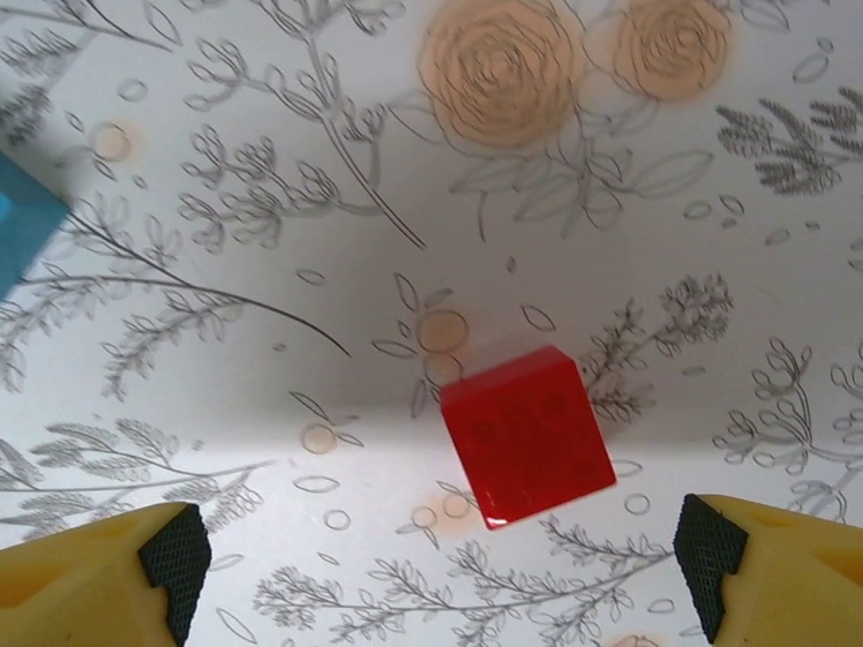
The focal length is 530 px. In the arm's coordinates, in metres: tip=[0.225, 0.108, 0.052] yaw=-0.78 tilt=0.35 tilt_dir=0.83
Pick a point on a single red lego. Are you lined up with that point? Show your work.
Single red lego: at (526, 434)
Spot straight below the gripper: (442, 446)
Offset right in the picture ≈ 0.018 m
Offset up in the picture ≈ 0.008 m
Picture right, in the arm's axes = (cos(yaw), sin(yaw)) = (cos(-0.78), sin(-0.78)) = (0.711, -0.703)
Picture up, in the arm's axes = (-sin(yaw), cos(yaw)) = (0.703, 0.711)
Move = offset right × picture right + offset up × picture up = 0.018 × (0.711, -0.703) + 0.008 × (0.703, 0.711) = (0.018, -0.007) m
Target = tip + move = (0.225, 0.108) + (0.018, -0.007) = (0.243, 0.101) m
Length of the move = √(0.018² + (-0.007)²) = 0.019 m
Lined up (within 0.02 m)? 0.019 < 0.02, so yes
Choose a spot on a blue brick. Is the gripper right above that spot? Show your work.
Blue brick: at (20, 223)
Spot straight below the gripper: (442, 446)
Offset right in the picture ≈ -0.094 m
Offset up in the picture ≈ 0.057 m
Picture right, in the arm's axes = (cos(yaw), sin(yaw)) = (cos(-0.78), sin(-0.78)) = (0.711, -0.703)
Picture up, in the arm's axes = (-sin(yaw), cos(yaw)) = (0.703, 0.711)
Move = offset right × picture right + offset up × picture up = -0.094 × (0.711, -0.703) + 0.057 × (0.703, 0.711) = (-0.027, 0.107) m
Target = tip + move = (0.225, 0.108) + (-0.027, 0.107) = (0.198, 0.215) m
Length of the move = √((-0.027)² + 0.107²) = 0.110 m
Lined up (within 0.02 m)? 0.110 ≥ 0.02, so no
